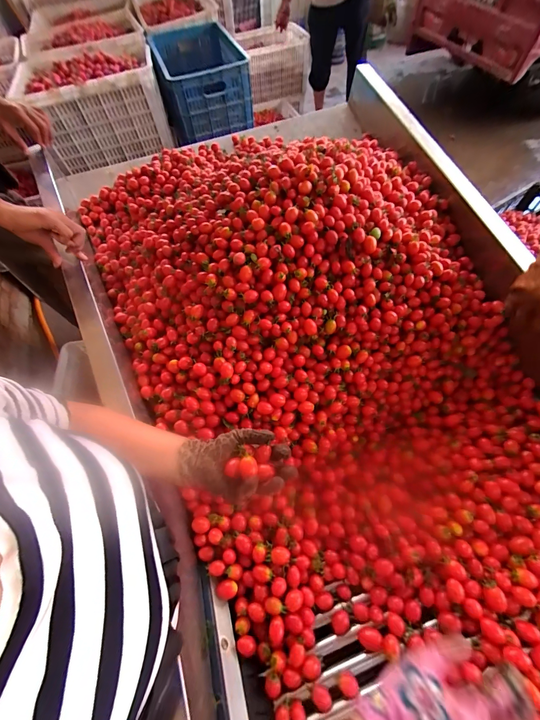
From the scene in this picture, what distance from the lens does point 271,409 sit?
0.57m

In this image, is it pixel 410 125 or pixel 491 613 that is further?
pixel 410 125

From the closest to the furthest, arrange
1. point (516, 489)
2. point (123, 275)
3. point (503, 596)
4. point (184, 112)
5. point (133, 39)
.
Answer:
point (503, 596) → point (516, 489) → point (123, 275) → point (184, 112) → point (133, 39)

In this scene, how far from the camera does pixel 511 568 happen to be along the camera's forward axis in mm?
450

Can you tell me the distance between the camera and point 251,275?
1.906ft

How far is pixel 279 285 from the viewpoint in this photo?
57.9 centimetres

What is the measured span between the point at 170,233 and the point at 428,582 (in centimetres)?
87.1

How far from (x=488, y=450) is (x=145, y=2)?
234.9 cm

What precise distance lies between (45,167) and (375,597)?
1279mm

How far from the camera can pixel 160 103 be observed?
1.19 m

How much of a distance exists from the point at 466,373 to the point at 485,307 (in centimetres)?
15.2

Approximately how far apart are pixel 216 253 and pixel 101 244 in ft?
1.45

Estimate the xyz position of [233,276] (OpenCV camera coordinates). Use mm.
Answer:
(-72, -167, 588)

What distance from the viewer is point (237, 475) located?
15.97 inches

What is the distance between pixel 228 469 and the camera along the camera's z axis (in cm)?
41.0

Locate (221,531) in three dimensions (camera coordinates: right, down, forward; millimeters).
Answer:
(-86, 306, 523)

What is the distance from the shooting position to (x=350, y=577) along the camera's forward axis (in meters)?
0.49

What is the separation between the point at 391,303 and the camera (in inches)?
24.04

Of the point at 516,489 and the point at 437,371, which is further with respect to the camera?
the point at 437,371

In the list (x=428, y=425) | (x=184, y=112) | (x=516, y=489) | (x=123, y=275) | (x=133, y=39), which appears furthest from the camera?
(x=133, y=39)

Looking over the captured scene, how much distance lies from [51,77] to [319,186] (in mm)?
1256

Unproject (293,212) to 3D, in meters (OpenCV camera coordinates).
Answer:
(0.047, -0.292, 0.584)

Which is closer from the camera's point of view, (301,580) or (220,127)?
(301,580)
